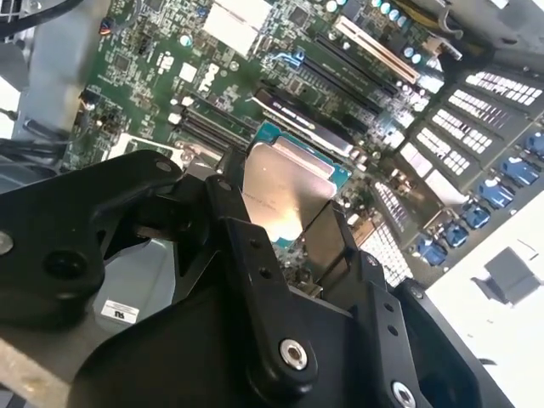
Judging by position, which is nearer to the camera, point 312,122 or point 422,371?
point 422,371

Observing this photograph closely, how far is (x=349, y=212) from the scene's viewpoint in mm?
370

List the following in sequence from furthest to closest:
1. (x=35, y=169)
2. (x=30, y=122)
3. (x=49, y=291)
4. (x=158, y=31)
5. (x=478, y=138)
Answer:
(x=35, y=169) > (x=30, y=122) > (x=158, y=31) > (x=478, y=138) > (x=49, y=291)

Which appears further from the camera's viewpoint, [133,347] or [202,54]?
[202,54]

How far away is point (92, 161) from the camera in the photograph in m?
0.342

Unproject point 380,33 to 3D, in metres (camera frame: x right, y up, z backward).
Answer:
(0.092, 0.143, -0.281)

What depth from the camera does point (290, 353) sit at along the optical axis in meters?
0.063

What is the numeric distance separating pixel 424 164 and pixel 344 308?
23.3 centimetres

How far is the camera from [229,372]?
6.2 cm

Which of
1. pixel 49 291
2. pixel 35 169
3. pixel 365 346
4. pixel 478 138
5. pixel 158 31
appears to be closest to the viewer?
pixel 49 291

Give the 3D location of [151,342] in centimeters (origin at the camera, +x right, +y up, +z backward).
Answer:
(-2.2, -2.5, -6.1)

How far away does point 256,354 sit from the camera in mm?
60

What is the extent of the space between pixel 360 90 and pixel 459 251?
0.163 m

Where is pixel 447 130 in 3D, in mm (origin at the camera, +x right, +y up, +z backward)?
(150, 62, -284)

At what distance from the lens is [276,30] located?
28.1cm

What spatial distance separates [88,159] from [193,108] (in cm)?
12.5

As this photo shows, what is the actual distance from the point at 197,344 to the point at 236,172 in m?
0.076

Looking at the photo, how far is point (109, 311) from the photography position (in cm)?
29.4

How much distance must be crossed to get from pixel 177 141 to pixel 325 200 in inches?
8.88

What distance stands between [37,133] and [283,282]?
1.211 feet

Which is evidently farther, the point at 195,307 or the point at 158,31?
the point at 158,31

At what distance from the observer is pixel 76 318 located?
0.061 meters

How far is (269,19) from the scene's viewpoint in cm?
27.7
